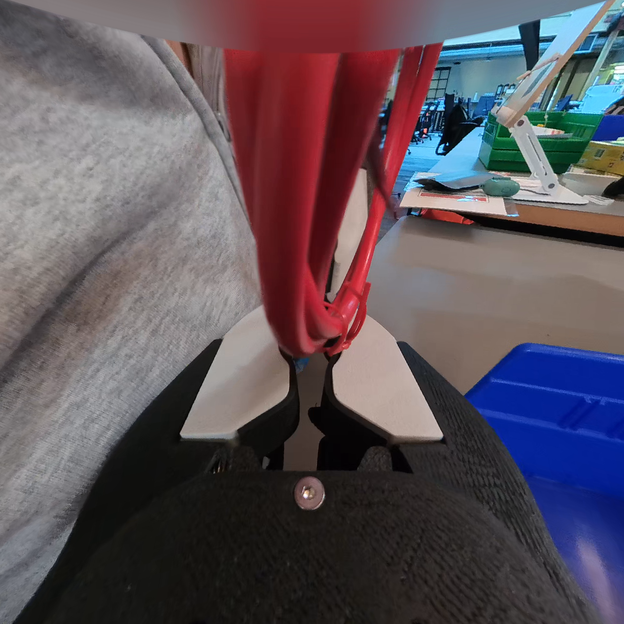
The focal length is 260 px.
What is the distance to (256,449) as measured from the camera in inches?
2.70

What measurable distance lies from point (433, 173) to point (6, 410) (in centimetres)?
85.6

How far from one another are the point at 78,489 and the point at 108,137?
13.5cm

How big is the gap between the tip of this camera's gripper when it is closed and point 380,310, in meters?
0.196

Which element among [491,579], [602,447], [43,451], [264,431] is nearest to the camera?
[491,579]

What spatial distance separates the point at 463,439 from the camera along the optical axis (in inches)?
2.48

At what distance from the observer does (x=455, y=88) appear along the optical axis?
16.069 ft

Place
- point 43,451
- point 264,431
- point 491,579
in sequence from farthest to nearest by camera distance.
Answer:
point 43,451 > point 264,431 > point 491,579

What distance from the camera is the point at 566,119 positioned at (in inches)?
30.02

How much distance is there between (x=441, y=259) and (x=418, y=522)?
1.451ft

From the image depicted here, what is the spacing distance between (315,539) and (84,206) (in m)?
0.120

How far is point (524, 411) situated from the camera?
0.489ft

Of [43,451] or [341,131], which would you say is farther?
[43,451]

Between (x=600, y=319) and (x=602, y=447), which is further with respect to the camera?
(x=600, y=319)

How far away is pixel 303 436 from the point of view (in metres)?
0.200

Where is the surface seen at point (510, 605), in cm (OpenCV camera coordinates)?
(2.9, 4.2, 3.8)

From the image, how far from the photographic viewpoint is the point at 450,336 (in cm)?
28.3

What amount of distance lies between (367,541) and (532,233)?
0.669m

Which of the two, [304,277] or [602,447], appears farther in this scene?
[602,447]

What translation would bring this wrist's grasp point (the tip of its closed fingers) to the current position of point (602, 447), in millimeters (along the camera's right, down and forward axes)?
(165, 85, 4)

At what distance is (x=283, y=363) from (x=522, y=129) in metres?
0.665

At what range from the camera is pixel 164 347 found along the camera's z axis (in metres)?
0.123

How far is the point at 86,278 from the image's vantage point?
0.097m

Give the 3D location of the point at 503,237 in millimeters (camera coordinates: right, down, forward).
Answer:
(357, -138, 488)

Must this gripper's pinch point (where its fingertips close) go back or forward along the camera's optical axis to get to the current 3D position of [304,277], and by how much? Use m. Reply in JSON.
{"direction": "back", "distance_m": 0.094}

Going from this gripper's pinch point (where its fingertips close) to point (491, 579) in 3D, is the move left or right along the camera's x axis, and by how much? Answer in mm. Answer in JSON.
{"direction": "right", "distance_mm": 28}

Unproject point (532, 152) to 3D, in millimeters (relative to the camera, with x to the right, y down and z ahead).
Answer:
(420, -303, 499)
